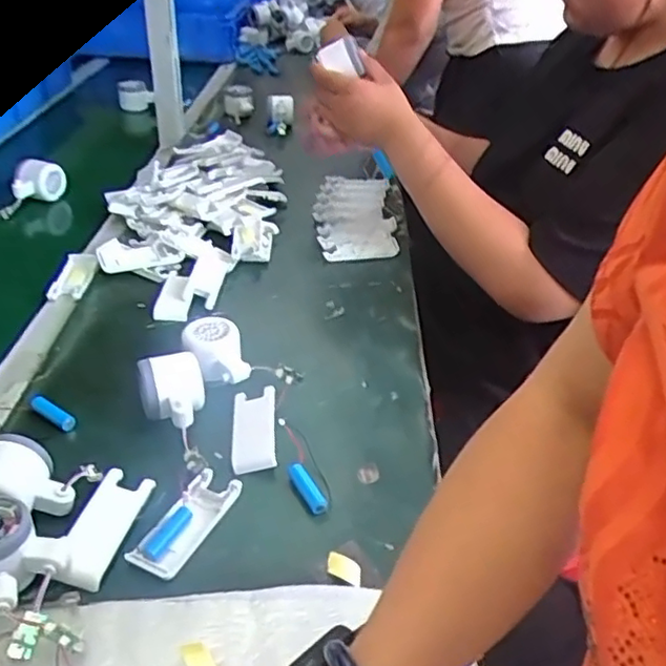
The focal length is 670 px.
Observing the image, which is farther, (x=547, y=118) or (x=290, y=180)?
(x=290, y=180)

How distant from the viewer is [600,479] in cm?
23.0

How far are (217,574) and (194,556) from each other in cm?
2.5

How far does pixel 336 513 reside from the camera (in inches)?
22.08

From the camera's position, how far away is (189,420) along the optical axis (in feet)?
1.99

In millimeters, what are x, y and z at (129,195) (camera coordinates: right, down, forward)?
(-292, -197, 967)

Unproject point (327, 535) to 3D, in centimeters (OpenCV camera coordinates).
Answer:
(-0.5, 16.3, 54.3)

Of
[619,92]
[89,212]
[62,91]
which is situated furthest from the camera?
[62,91]

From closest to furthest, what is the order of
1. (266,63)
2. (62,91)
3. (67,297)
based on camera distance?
(67,297)
(62,91)
(266,63)

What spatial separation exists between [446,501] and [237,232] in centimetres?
64.9

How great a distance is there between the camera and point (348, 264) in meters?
0.92

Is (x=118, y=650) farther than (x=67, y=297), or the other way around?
(x=67, y=297)

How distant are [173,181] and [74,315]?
341 millimetres

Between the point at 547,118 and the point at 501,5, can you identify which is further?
the point at 501,5

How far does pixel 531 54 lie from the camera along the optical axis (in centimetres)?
123.1

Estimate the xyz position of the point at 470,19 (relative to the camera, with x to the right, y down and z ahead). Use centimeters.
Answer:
(25.4, -58.2, 124.9)

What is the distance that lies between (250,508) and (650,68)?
76.0 centimetres

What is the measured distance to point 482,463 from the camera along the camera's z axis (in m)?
0.33

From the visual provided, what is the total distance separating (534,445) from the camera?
32.8 centimetres

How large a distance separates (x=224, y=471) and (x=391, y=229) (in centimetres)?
52.5

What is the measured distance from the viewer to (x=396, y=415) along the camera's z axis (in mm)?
657

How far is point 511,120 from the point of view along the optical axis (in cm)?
107.8

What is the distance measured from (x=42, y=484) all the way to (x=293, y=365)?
0.25 metres
